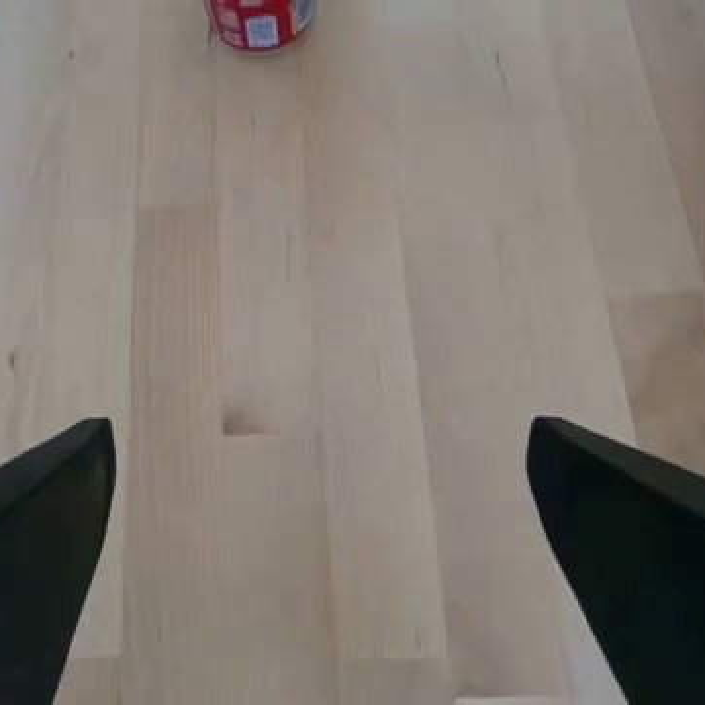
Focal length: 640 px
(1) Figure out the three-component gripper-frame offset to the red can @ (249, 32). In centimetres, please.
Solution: 1.8 cm left; 10.1 cm up; 30.9 cm forward.
